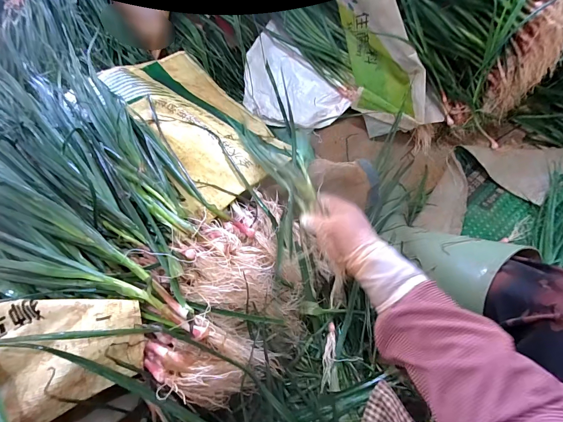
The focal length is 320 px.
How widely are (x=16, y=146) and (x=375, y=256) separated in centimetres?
51.3

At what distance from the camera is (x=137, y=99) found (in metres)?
0.58

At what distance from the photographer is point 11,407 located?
0.30 m

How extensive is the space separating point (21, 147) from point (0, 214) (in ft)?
0.40

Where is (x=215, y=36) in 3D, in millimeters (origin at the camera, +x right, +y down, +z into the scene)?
(-166, -441, 814)

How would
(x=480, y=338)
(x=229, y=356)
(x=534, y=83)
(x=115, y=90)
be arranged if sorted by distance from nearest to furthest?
(x=480, y=338), (x=229, y=356), (x=115, y=90), (x=534, y=83)

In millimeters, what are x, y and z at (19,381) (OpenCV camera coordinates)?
(-258, 168, 319)

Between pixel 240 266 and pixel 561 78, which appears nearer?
pixel 240 266

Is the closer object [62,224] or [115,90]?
[62,224]

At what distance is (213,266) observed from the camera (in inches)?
16.01

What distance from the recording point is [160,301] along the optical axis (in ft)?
1.21

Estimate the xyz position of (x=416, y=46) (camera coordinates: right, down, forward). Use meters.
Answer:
(0.268, -0.327, 0.642)

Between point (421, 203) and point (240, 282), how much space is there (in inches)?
18.63

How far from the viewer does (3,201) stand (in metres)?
0.41

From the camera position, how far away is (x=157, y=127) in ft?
1.78

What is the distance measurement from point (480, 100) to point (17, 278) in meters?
0.88

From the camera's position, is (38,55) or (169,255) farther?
(38,55)

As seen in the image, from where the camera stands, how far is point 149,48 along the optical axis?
77.8 centimetres

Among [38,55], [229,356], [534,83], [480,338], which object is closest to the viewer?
[480,338]

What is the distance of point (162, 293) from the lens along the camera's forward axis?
14.75 inches

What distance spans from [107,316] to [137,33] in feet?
2.31

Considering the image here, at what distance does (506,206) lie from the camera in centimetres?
69.1

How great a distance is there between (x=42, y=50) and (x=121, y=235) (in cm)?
59.8
